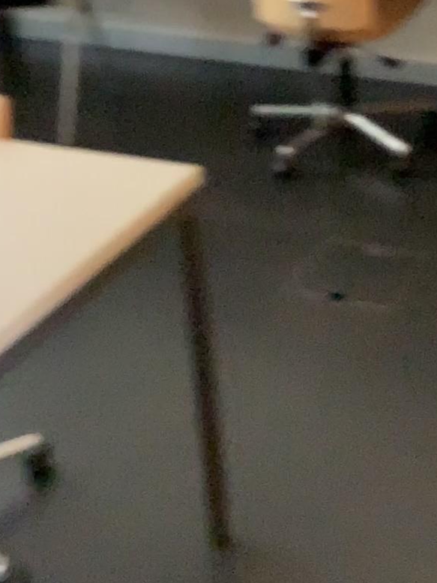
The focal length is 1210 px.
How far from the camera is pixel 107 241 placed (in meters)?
1.74

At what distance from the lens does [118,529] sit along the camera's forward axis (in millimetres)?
2292

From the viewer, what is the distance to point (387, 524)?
2231 mm

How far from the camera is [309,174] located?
3.55 meters

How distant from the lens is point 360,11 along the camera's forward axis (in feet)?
11.1

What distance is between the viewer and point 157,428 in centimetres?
255

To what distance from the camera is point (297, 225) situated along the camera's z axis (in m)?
3.29

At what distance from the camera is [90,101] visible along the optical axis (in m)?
4.18

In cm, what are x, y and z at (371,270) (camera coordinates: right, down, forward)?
(39, -5, 305)

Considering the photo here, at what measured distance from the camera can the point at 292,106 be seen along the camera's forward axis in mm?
3919

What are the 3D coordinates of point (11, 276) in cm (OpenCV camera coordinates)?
(-27, -2, 163)

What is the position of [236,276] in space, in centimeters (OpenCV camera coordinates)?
(5, -4, 305)
